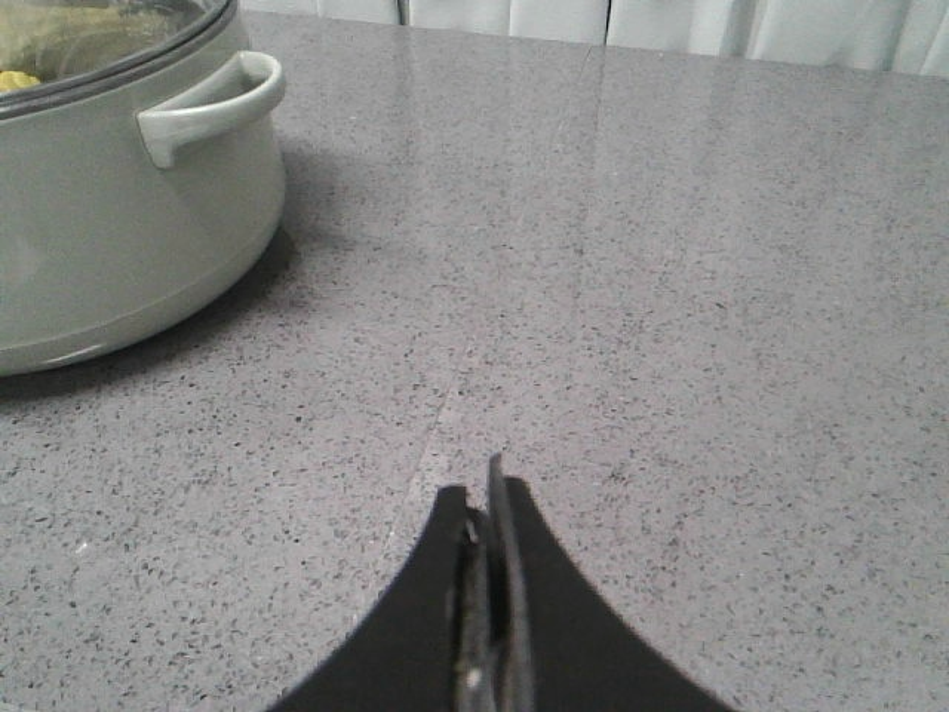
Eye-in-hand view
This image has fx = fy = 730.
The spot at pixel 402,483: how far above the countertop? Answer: Approx. 0 millimeters.
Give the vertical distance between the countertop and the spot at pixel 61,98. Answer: Approx. 134 millimeters.
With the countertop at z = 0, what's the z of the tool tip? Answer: Approx. 149 millimeters.
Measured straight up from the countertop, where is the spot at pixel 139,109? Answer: Approx. 122 millimeters.
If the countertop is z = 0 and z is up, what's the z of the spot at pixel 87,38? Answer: Approx. 92 millimeters.
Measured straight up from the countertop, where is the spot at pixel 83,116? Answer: Approx. 125 millimeters.
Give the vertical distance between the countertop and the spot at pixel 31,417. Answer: Approx. 0 millimeters.
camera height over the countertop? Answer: Approx. 250 millimeters.
